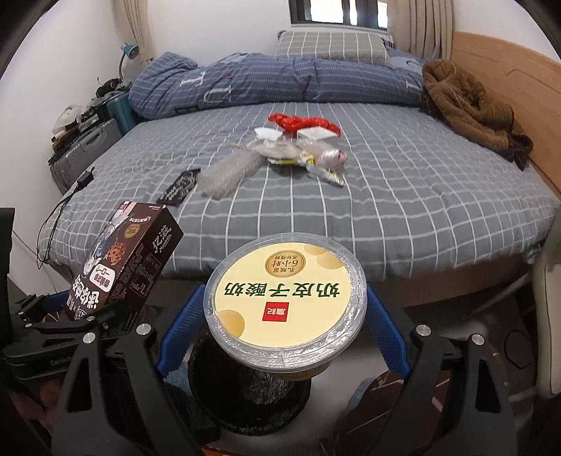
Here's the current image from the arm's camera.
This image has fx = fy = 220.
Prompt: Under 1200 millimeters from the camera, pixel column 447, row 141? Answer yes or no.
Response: Yes.

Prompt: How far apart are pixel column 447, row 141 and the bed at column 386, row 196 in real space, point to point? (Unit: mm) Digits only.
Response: 468

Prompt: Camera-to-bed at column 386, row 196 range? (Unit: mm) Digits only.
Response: 353

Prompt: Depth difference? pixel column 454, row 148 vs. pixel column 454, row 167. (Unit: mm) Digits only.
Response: 83

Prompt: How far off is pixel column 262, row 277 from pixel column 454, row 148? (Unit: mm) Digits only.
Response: 718

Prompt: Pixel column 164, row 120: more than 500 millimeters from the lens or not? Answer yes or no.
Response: Yes.

